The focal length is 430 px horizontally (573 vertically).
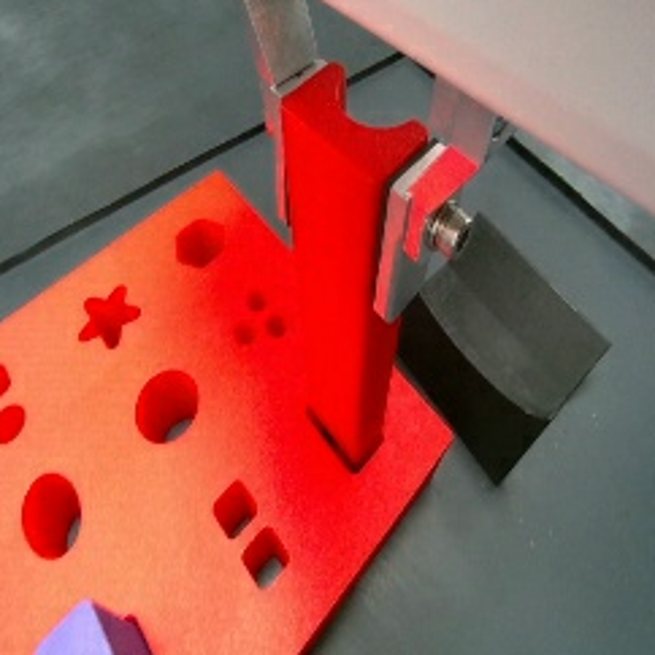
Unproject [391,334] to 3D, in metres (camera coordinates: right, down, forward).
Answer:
(0.025, 0.002, 0.165)

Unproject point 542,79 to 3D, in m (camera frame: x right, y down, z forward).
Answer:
(0.033, -0.029, 0.066)

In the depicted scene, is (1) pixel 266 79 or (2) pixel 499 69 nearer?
(2) pixel 499 69

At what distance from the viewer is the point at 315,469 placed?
0.227 meters

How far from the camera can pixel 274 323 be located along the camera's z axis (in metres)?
0.273

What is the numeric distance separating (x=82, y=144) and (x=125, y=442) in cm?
22.9

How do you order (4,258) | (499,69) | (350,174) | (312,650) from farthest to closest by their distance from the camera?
(4,258)
(312,650)
(350,174)
(499,69)

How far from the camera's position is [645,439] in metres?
0.298

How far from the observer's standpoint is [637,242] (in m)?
0.372

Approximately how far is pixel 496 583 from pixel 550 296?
0.512 feet

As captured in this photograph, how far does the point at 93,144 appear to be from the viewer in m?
0.358

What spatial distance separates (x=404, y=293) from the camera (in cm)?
13.3

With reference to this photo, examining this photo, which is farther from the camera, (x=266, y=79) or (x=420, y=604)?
(x=420, y=604)

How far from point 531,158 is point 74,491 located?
0.438m

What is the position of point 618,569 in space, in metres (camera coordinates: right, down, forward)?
(0.177, 0.111, 0.259)

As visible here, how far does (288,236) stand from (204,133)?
11.9cm

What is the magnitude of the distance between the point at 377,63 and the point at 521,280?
273 millimetres

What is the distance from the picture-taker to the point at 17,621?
18.8cm

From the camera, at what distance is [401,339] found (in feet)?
1.008

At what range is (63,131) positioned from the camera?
13.64 inches

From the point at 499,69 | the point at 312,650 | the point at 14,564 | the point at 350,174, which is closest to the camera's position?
the point at 499,69

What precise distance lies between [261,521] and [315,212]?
0.130m
